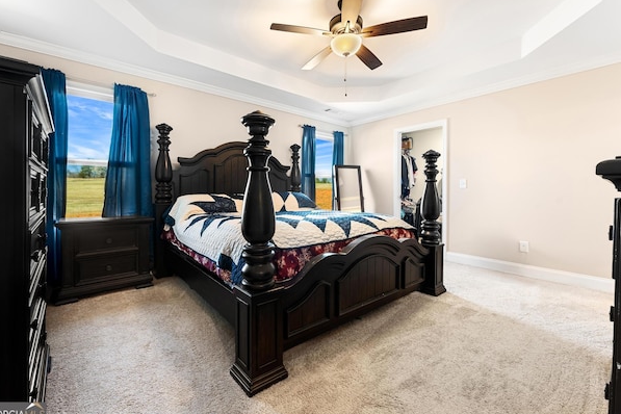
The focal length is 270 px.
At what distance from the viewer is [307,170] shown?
463 centimetres

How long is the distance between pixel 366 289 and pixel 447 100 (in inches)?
127

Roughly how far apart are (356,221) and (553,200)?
2.57 m

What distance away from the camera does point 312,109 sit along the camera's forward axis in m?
4.55

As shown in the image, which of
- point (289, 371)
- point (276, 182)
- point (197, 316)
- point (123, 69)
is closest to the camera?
point (289, 371)

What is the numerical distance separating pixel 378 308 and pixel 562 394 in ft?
3.74

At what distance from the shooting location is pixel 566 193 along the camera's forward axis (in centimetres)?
299

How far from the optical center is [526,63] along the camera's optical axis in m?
2.89

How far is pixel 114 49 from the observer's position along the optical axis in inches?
106

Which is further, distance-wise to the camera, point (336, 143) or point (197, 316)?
point (336, 143)

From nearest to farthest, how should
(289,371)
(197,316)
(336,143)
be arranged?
(289,371) → (197,316) → (336,143)

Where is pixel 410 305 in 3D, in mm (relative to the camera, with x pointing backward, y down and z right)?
(-2404, 859, 875)

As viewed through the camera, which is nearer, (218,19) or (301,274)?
(301,274)

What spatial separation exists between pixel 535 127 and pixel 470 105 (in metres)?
0.82

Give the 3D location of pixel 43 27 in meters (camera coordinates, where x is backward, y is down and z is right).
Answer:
(-2.35, -1.54, -2.29)

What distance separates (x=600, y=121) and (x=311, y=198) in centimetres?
361

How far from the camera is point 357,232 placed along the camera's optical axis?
2.09 meters

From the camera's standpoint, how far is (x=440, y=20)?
2.50 meters

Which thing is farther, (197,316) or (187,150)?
(187,150)

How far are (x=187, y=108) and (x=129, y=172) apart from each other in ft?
3.52

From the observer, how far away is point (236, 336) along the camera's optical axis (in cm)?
151

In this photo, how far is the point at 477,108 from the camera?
3617 millimetres

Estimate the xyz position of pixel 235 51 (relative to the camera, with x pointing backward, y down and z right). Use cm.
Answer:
(-314, -180, -86)
